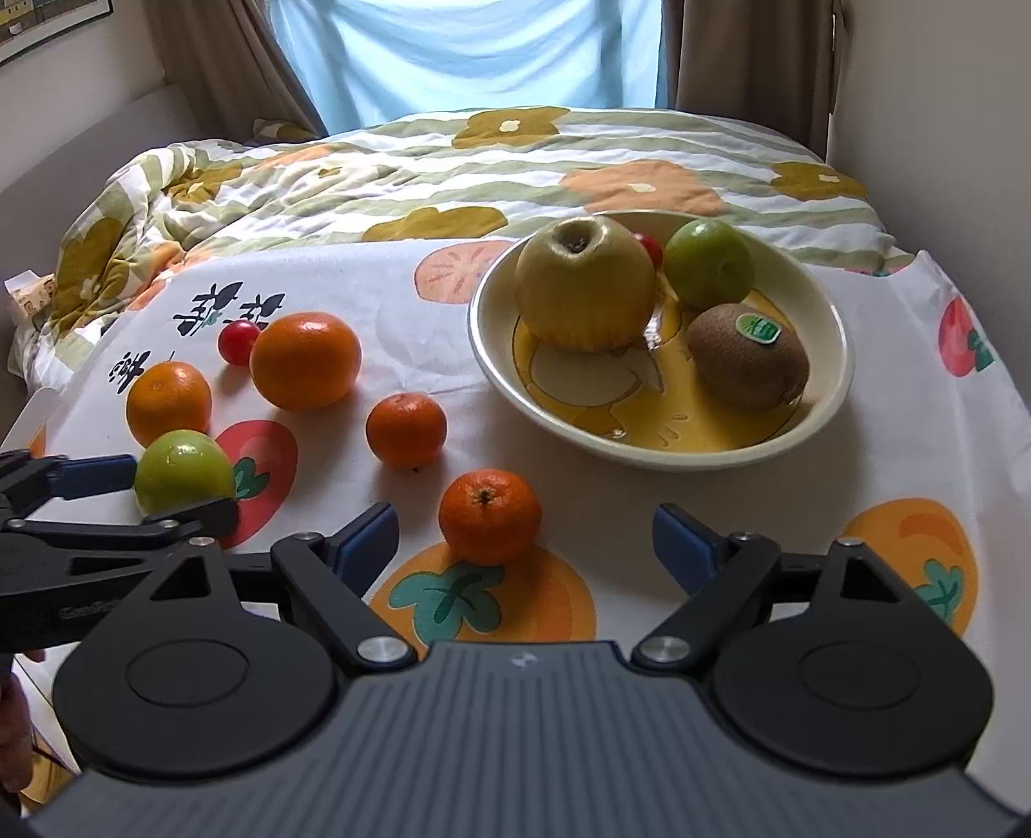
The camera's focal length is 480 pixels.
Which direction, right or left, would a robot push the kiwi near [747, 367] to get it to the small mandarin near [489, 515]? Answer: left
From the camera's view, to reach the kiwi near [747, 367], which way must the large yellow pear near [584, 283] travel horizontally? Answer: right
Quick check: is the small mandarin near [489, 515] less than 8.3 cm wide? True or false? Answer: true
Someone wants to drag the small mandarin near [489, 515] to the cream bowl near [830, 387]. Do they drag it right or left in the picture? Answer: right
